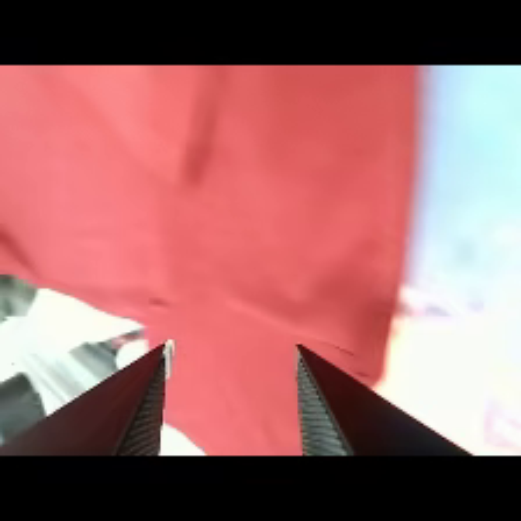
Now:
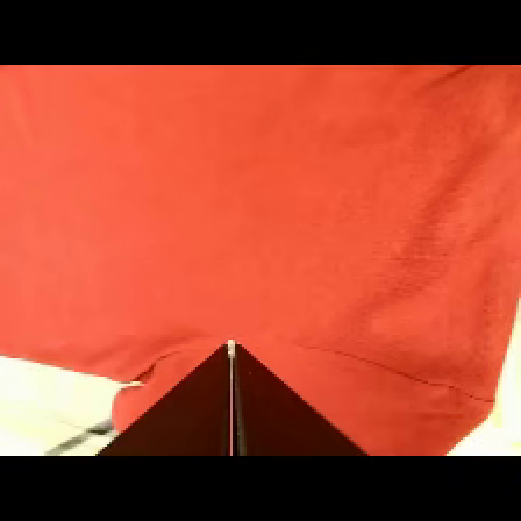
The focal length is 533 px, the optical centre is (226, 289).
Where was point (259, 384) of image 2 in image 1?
on the gripper
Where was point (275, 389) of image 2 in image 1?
on the gripper
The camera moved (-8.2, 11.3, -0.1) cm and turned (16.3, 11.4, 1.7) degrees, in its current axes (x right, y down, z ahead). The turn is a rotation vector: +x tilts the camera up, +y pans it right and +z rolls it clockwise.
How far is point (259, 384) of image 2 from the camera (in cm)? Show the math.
In image 1: it moves with the camera, so can't triangulate
Depth: about 16.1 cm
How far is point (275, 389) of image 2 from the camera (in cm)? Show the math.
In image 1: it moves with the camera, so can't triangulate
Depth: about 15.7 cm
